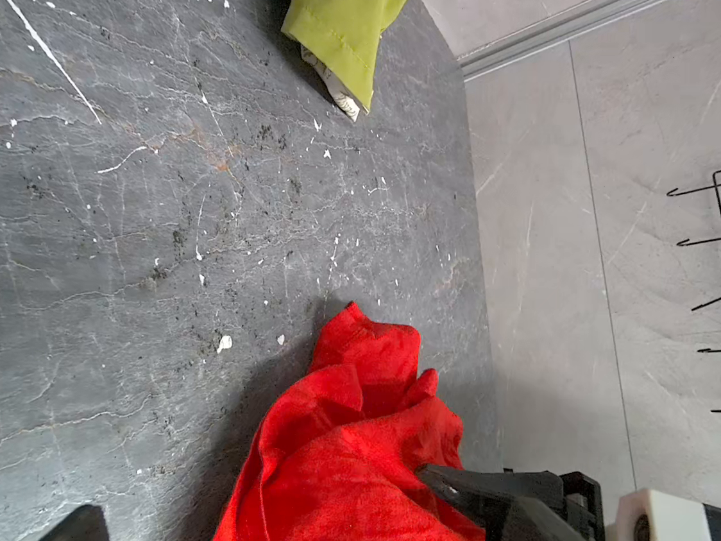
**Taking the spot at pixel 192,77 as the closer one, how much farther is the spot at pixel 573,91? Use inches. Just the number.**
23.0

**Can you tell if the spot at pixel 269,223 is closer to the camera than the spot at pixel 678,91?**
yes

**From where the camera sits, does the spot at pixel 462,83 lie nearer than the spot at pixel 178,201?**
no

**The spot at pixel 664,165 is how far from the camera? Use inches. Just the number.**
29.8

**What's the as-the-crow-flies distance from the spot at pixel 664,165 to the spot at pixel 462,83? Use inches. Just the number.**
14.1

